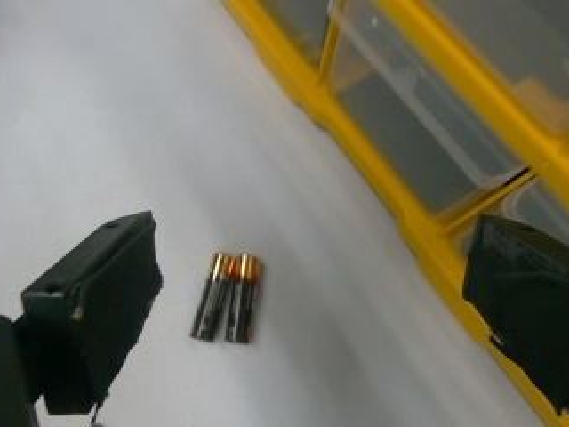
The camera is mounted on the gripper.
Please verify whether the lens is less than 7 centimeters from pixel 500,95. Answer yes or no.

no

Point to any batteries, then give the depth in cm.

228,296, 22.0 centimeters

